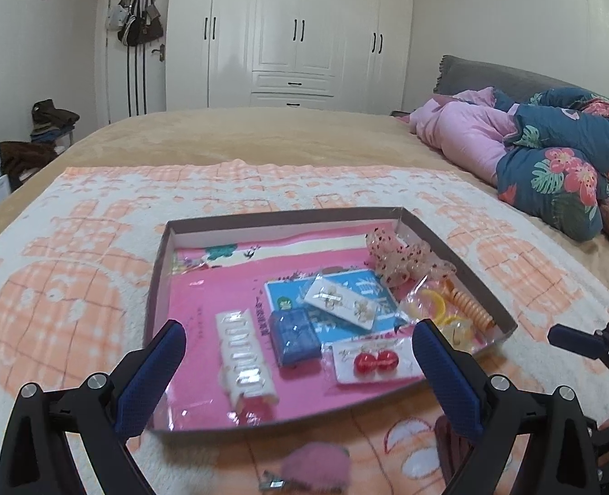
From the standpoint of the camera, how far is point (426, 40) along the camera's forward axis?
1.978 meters

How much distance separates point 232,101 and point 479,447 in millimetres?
2679

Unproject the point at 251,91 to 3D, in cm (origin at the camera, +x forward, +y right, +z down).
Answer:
(222.6, -47.6, -141.7)

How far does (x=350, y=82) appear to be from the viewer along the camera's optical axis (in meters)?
2.371

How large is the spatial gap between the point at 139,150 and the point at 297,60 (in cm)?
213.7

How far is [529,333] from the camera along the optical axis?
8.91 inches

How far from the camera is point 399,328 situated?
23.9 cm

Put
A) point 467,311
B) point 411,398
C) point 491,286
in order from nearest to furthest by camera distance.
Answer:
point 411,398, point 467,311, point 491,286

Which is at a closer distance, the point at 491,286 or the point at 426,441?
the point at 426,441

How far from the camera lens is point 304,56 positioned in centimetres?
213.9

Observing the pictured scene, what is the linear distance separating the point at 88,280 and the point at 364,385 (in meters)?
0.288

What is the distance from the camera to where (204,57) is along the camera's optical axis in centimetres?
193.4

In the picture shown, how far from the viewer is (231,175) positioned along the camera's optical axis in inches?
19.12

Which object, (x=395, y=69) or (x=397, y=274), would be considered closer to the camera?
(x=397, y=274)

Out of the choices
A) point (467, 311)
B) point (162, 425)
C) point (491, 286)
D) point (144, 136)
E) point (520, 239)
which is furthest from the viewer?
point (144, 136)

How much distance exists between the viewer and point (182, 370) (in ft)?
0.596

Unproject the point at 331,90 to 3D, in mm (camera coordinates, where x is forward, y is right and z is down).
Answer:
(2381, 263, -1506)

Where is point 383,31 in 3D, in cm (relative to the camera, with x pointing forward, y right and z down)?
(209.2, 80.1, -214.0)

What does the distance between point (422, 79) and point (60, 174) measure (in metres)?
2.860

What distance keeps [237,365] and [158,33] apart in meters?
3.180

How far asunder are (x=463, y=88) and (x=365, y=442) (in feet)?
6.924

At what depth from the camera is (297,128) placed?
960 millimetres

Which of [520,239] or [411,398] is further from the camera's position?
[520,239]
